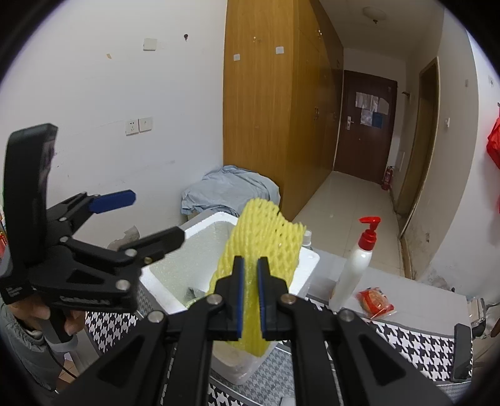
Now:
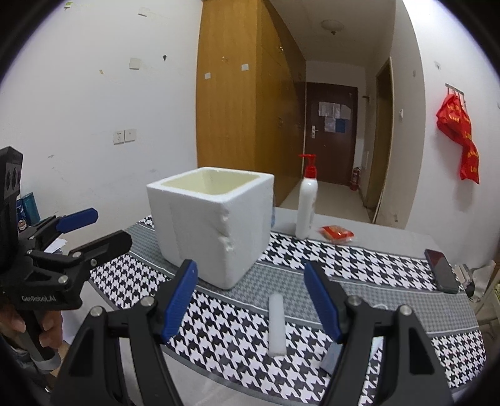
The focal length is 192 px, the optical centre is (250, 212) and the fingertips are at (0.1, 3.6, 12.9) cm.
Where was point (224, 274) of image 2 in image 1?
[234, 366]
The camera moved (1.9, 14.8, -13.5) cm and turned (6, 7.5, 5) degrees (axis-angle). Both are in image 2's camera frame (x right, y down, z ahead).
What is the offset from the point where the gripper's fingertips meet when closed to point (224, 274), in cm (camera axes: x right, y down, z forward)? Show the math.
In image 1: (234, 366)
Lens distortion: too large to triangulate
Depth by eye ≈ 28.6 cm
Right of the camera ≈ -4.0 cm
Down from the camera ≈ 9.6 cm
From the fingertips = (right, down, depth) − fingertips = (-4.0, 9.6, 28.6) − (0.1, 3.6, 12.9) = (-4.1, 6.0, 15.7) cm
If I closed now, would that point be between the fingertips? no
